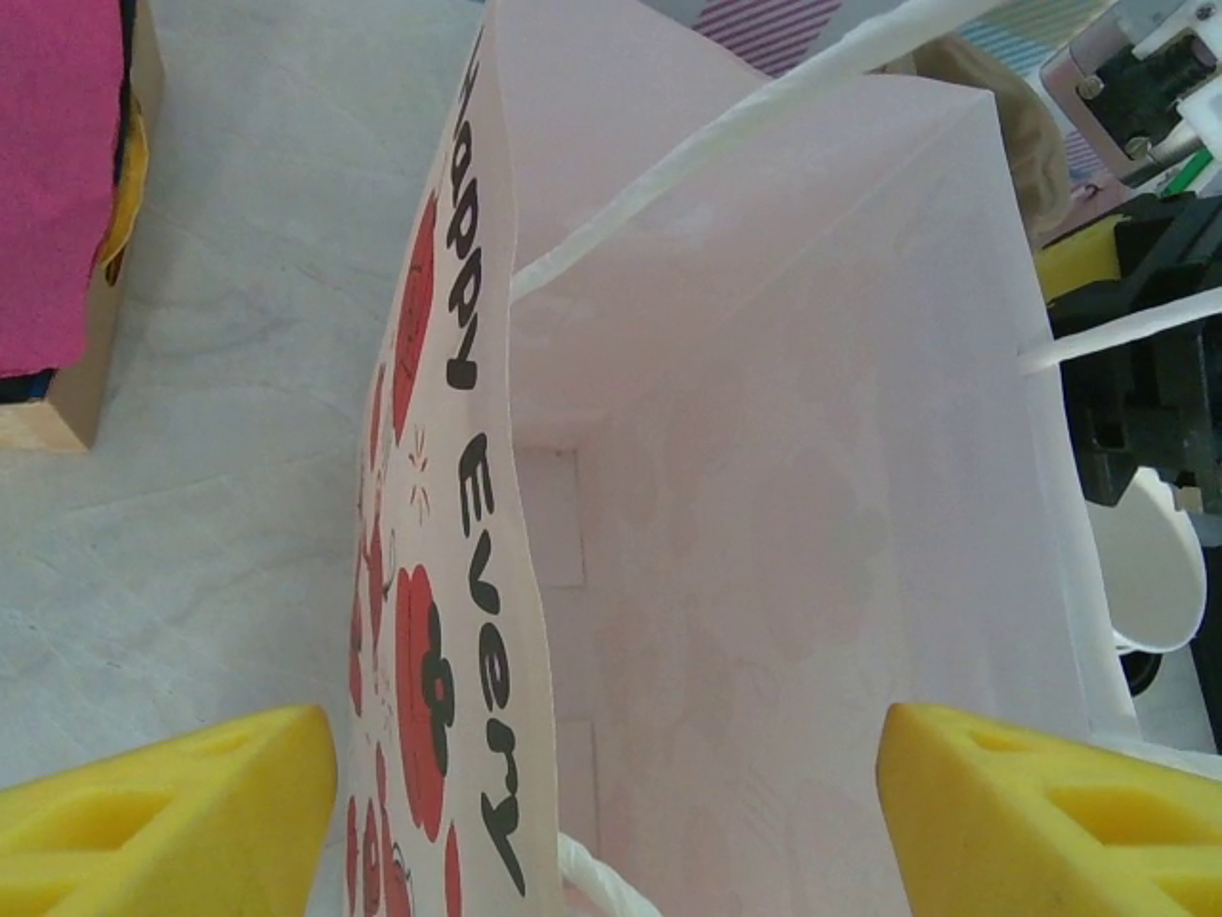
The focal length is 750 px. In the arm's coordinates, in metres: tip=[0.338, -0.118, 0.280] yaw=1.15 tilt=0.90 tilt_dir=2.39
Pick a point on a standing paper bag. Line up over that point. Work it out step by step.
Standing paper bag: pixel (821, 497)
Going straight down, the gripper lands at: (371, 754)
Gap right in the picture ≈ 0.091 m
Gap up in the picture ≈ 0.064 m
Picture right, in the arm's axes = (cos(yaw), sin(yaw)) = (cos(1.15), sin(1.15)) = (0.408, 0.913)
Picture up, in the arm's axes = (-sin(yaw), cos(yaw)) = (-0.913, 0.408)
Move = gap right × picture right + gap up × picture up = 0.091 × (0.408, 0.913) + 0.064 × (-0.913, 0.408) = (-0.021, 0.109) m
Goal = tip + move = (0.338, -0.118) + (-0.021, 0.109) = (0.317, -0.009) m
Length of the move = √((-0.021)² + 0.109²) = 0.111 m
Lined up before moving (within 0.02 m)? 0.111 ≥ 0.02, so no
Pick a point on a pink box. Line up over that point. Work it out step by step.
Pink box: pixel (58, 172)
Going straight down, the gripper lands at: (371, 754)
Gap right in the picture ≈ -0.148 m
Gap up in the picture ≈ 0.211 m
Picture right, in the arm's axes = (cos(yaw), sin(yaw)) = (cos(1.15), sin(1.15)) = (0.408, 0.913)
Picture up, in the arm's axes = (-sin(yaw), cos(yaw)) = (-0.913, 0.408)
Move = gap right × picture right + gap up × picture up = -0.148 × (0.408, 0.913) + 0.211 × (-0.913, 0.408) = (-0.253, -0.049) m
Goal = tip + move = (0.338, -0.118) + (-0.253, -0.049) = (0.085, -0.167) m
Length of the move = √((-0.253)² + (-0.049)²) = 0.258 m
Lined up before moving (within 0.02 m)? 0.258 ≥ 0.02, so no
